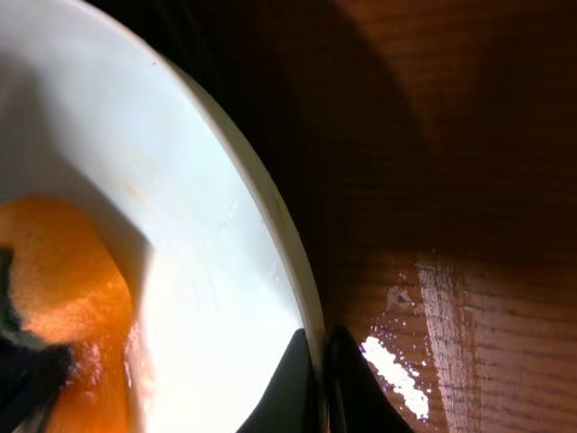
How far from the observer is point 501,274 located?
4.04 inches

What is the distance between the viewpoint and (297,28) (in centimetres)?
10.9

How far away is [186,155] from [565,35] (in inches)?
3.89

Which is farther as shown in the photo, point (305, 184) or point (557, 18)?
point (305, 184)

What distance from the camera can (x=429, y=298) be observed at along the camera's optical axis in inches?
4.40

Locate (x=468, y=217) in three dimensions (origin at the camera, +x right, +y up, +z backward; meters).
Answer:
(0.049, 0.000, -0.103)

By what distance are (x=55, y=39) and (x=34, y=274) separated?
0.254 feet

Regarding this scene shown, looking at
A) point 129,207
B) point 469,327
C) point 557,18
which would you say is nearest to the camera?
point 557,18

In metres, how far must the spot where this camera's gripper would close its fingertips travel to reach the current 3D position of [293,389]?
0.031

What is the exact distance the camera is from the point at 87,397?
14.1 cm

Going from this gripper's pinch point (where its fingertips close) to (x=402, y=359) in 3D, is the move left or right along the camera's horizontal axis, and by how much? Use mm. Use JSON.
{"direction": "right", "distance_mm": 30}

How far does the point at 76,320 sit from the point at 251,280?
0.230ft

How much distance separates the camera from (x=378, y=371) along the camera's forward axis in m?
0.124

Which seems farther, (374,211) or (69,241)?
(69,241)

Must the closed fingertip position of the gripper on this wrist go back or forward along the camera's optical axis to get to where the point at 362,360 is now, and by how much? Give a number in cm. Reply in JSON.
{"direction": "back", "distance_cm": 2.2}

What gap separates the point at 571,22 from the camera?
0.084 meters

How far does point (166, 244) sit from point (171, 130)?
0.037 meters

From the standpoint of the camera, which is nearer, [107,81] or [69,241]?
[107,81]

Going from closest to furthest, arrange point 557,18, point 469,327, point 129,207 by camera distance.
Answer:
point 557,18
point 469,327
point 129,207

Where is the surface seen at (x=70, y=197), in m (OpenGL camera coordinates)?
(-0.078, 0.007, -0.145)

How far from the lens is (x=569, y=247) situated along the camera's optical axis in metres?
0.095

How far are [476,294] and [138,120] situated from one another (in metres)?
0.109

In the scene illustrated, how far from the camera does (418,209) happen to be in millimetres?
107

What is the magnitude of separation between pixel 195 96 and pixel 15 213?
95mm

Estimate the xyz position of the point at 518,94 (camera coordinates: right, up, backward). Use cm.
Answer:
(5.6, 3.0, -9.2)

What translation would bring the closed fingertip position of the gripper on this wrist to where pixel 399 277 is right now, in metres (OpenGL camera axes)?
(0.027, 0.016, -0.019)

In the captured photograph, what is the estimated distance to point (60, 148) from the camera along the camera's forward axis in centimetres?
13.8
